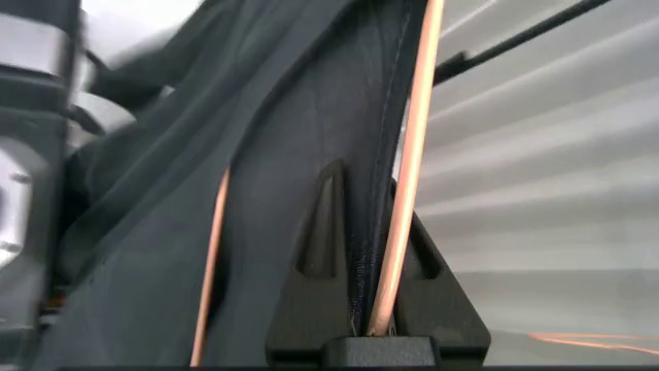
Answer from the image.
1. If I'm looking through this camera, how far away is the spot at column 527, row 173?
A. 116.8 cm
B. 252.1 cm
A. 116.8 cm
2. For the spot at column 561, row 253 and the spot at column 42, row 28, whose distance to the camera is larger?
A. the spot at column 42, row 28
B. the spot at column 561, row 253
B. the spot at column 561, row 253
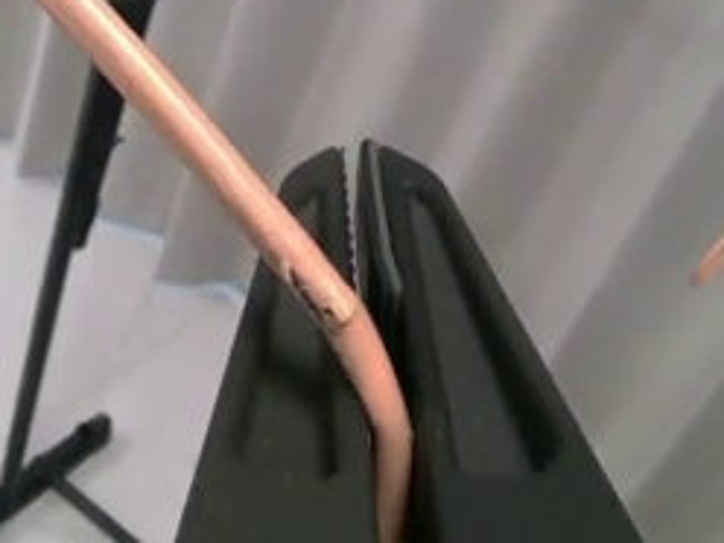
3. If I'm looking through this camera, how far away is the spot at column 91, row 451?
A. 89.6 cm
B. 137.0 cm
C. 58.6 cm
B. 137.0 cm
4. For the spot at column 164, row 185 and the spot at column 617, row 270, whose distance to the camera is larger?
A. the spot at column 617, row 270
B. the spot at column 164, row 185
B. the spot at column 164, row 185
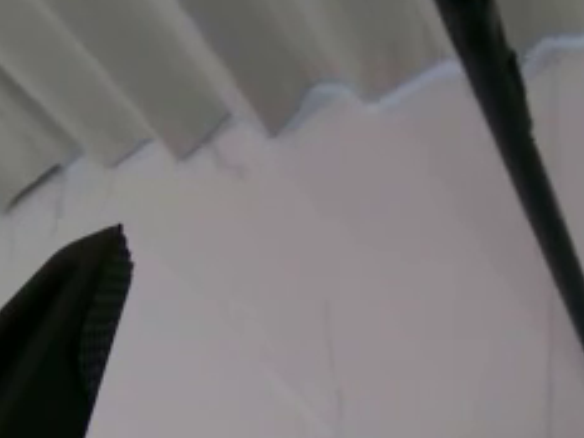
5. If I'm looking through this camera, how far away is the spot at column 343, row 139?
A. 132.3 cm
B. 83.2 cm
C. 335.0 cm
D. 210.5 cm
A. 132.3 cm
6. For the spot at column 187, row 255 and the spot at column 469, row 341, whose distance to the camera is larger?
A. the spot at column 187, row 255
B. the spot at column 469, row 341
A. the spot at column 187, row 255
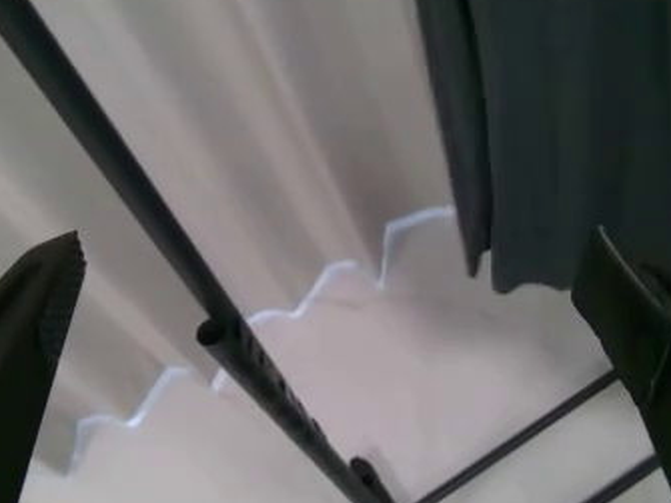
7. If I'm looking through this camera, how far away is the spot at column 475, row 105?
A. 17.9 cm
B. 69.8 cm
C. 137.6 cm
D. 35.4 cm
B. 69.8 cm
